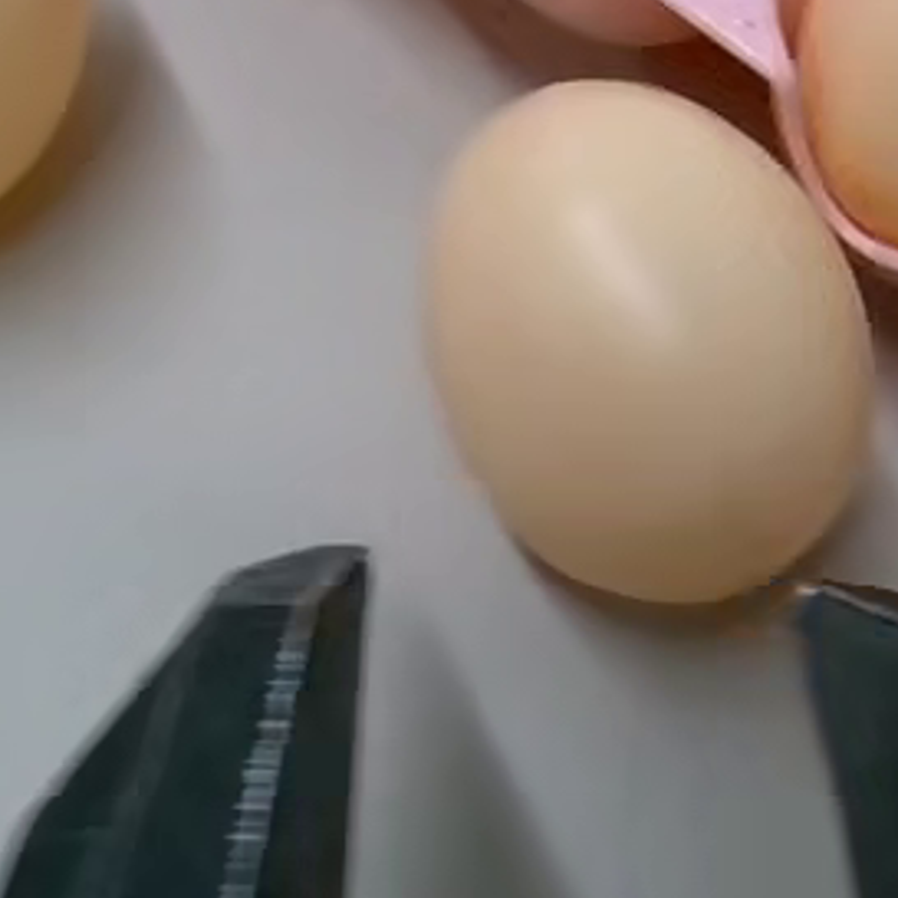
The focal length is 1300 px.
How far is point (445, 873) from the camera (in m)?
0.116
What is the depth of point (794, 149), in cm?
11.8
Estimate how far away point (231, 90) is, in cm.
14.7
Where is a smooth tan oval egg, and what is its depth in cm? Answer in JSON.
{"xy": [646, 340], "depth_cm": 10.0}
